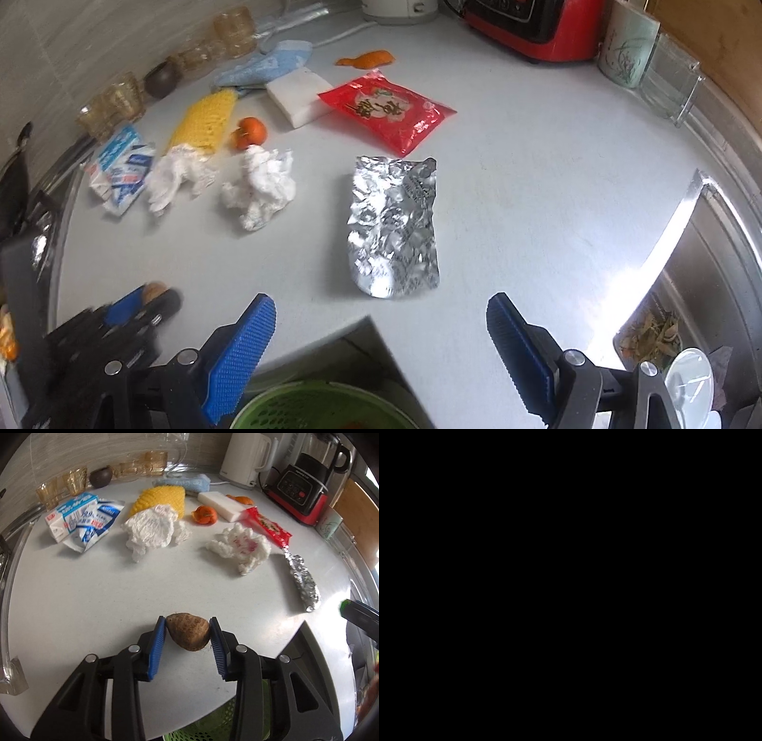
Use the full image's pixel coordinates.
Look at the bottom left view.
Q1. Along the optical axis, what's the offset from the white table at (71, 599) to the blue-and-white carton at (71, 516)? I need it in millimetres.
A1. 38

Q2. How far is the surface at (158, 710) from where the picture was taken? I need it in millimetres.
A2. 90

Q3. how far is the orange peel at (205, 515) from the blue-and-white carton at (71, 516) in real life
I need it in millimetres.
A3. 234

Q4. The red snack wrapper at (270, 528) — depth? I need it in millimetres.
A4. 248

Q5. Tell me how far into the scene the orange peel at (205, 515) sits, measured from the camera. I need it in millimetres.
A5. 218

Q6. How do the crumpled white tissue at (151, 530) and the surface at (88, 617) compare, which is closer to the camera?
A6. surface at (88, 617)

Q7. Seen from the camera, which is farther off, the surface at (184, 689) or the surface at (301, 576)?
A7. surface at (301, 576)

